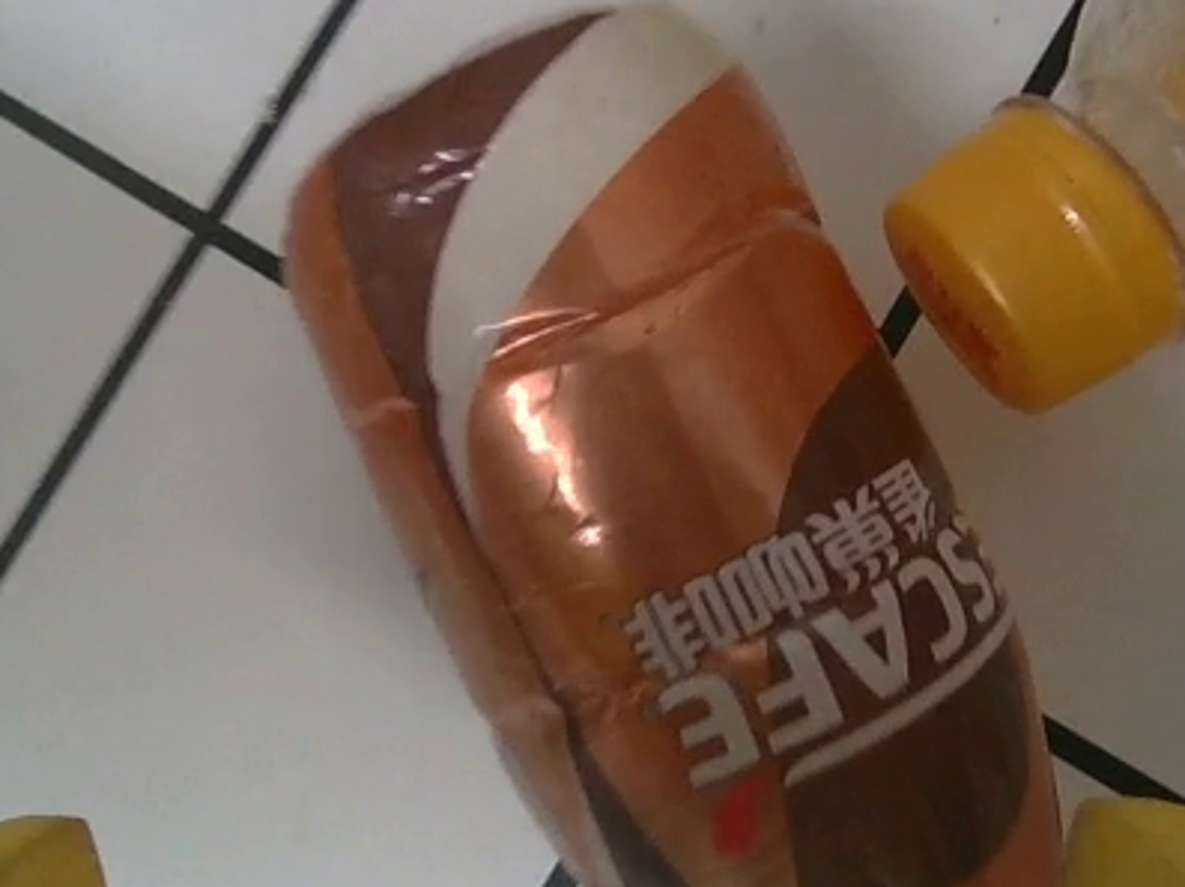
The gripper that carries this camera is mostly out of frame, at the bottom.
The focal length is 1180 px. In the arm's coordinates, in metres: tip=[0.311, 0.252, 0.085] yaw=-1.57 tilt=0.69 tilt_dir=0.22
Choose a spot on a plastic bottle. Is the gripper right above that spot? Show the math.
Plastic bottle: at (720, 610)
Where the gripper would land: (615, 838)
Error right in the picture ≈ 0.012 m
Error up in the picture ≈ 0.021 m
Picture right, in the arm's axes = (cos(yaw), sin(yaw)) = (cos(-1.57), sin(-1.57)) = (0.001, -1.000)
Picture up, in the arm's axes = (-sin(yaw), cos(yaw)) = (1.000, 0.001)
Move = error right · picture right + error up · picture up = 0.012 · (0.001, -1.000) + 0.021 · (1.000, 0.001) = (0.021, -0.012) m
Goal = tip + move = (0.311, 0.252) + (0.021, -0.012) = (0.332, 0.240) m
Length of the move = √(0.021² + (-0.012)²) = 0.024 m
Lined up (within 0.02 m)? 0.024 ≥ 0.02, so no
